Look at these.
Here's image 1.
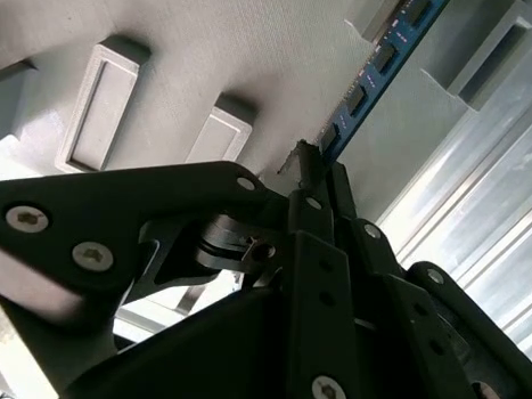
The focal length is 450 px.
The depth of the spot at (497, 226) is 0.213 meters.
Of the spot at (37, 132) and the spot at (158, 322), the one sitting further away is the spot at (158, 322).
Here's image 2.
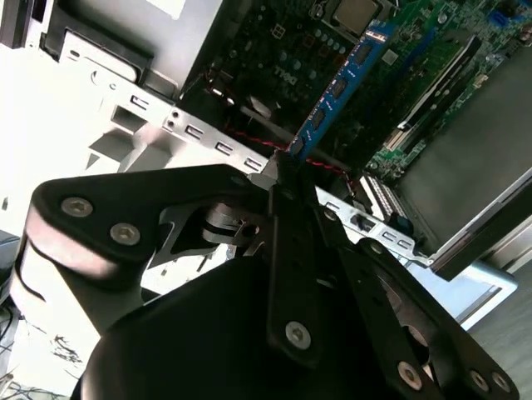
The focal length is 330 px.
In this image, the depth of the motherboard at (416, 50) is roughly 0.324 meters.
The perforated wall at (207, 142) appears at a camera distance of 0.217 meters.
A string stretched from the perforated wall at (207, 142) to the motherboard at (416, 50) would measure 0.242 meters.
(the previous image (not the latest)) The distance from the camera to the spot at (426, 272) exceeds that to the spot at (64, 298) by 0.051 meters.
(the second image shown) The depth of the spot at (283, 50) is 0.328 meters.
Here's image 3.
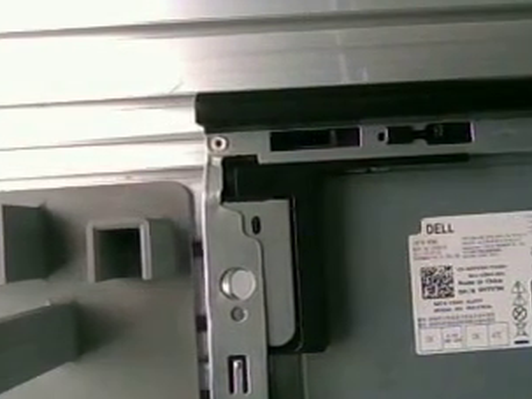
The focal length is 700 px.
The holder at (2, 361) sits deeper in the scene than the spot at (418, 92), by 0.102 meters.
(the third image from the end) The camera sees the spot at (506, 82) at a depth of 0.178 meters.
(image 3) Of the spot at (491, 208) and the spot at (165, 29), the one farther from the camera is the spot at (165, 29).
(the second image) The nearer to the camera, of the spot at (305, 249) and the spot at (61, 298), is the spot at (61, 298).
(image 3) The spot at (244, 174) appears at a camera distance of 0.211 meters.
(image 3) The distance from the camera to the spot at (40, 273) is 0.383 meters.
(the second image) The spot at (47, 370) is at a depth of 1.893 meters.
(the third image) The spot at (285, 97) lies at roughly 0.208 meters from the camera.
